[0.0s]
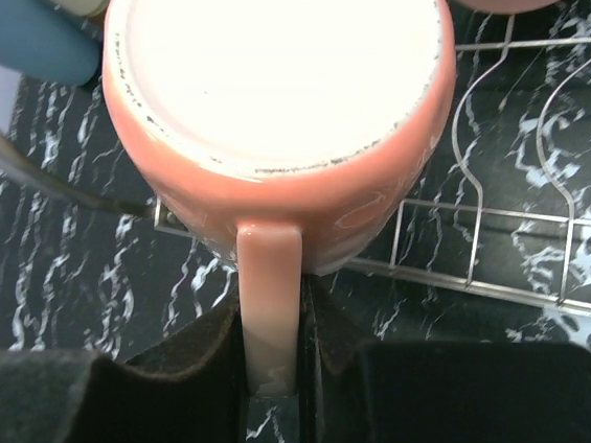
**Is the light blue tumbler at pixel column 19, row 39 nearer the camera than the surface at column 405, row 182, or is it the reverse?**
The surface at column 405, row 182

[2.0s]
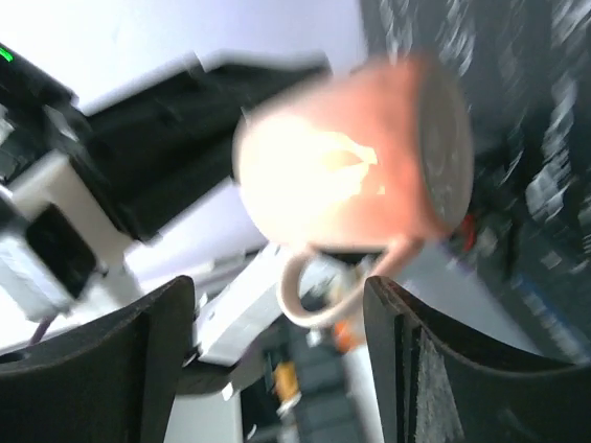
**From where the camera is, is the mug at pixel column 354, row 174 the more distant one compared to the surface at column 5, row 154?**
No

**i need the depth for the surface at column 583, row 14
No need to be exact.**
About 189 millimeters

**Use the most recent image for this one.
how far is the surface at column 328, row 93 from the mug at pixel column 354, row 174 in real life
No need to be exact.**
About 35 millimeters

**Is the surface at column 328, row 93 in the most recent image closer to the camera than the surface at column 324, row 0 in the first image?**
No

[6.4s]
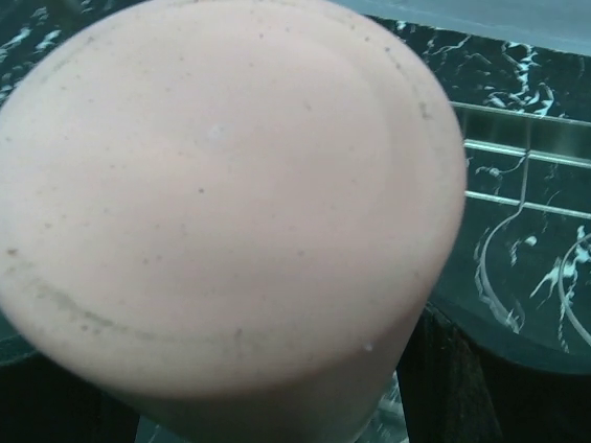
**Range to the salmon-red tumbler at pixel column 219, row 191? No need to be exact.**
About 60 millimeters

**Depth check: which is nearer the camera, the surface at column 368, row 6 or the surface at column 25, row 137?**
The surface at column 25, row 137

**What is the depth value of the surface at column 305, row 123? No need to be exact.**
About 64 millimeters

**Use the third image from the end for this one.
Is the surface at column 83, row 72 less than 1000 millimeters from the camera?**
Yes

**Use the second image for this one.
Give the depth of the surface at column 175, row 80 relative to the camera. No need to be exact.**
About 221 millimeters

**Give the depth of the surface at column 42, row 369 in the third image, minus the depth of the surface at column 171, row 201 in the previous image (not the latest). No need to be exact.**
-145 millimeters

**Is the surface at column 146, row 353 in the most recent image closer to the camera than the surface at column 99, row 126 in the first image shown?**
Yes

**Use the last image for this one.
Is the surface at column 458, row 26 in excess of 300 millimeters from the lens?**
Yes

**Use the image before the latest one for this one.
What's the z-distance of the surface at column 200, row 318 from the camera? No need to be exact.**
About 466 millimeters

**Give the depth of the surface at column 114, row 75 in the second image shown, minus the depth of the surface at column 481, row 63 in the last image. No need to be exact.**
220 millimeters

